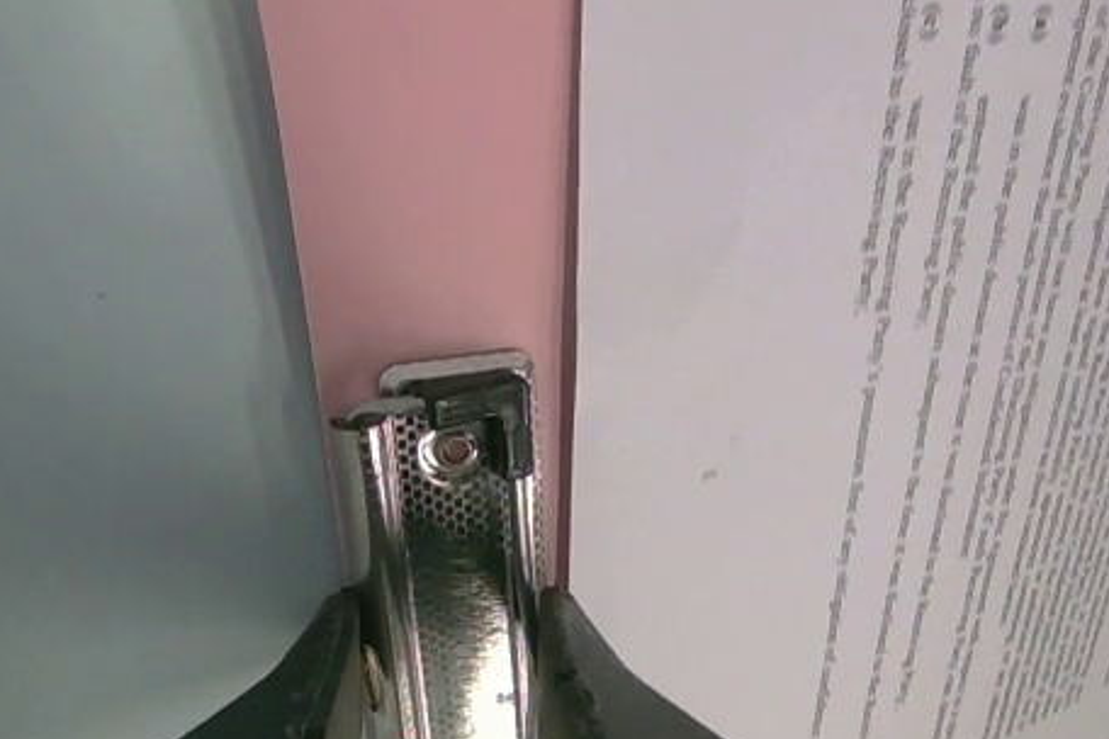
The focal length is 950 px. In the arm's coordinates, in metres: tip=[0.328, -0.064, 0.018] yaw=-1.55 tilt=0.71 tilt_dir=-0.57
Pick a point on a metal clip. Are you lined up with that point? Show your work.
Metal clip: at (463, 647)
Where the gripper would land, going straight down: (444, 618)
Gap right in the image: about 0.000 m
Gap up in the image: about -0.002 m
Image right, in the arm's axes = (cos(yaw), sin(yaw)) = (cos(-1.55), sin(-1.55)) = (0.021, -1.000)
Image up, in the arm's axes = (-sin(yaw), cos(yaw)) = (1.000, 0.021)
Move = gap right * image right + gap up * image up = 0.000 * (0.021, -1.000) + (-0.002) * (1.000, 0.021) = (-0.002, 0.000) m
New position = tip + move = (0.328, -0.064) + (-0.002, 0.000) = (0.326, -0.064) m
Length of the move = sqrt((-0.002)^2 + 0.000^2) = 0.002 m
Lined up (within 0.02 m)? 0.002 < 0.02, so yes
